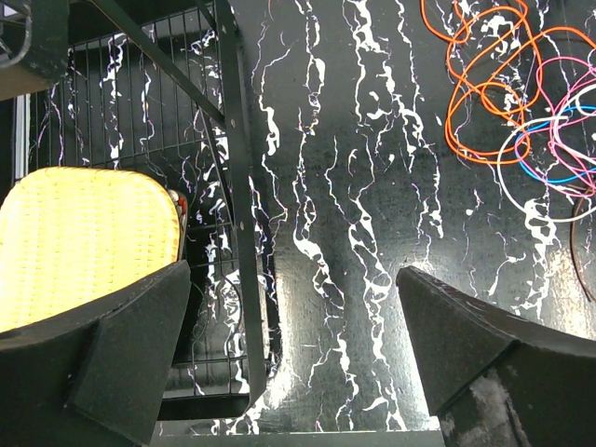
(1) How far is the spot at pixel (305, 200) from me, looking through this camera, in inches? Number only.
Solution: 14.5
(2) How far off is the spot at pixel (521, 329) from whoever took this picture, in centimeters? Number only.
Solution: 8.3
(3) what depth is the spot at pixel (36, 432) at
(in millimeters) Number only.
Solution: 65
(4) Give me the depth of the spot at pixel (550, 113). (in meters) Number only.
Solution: 0.345
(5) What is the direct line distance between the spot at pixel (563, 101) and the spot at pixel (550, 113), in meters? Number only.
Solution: 0.016
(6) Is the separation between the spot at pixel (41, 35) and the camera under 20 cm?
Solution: Yes
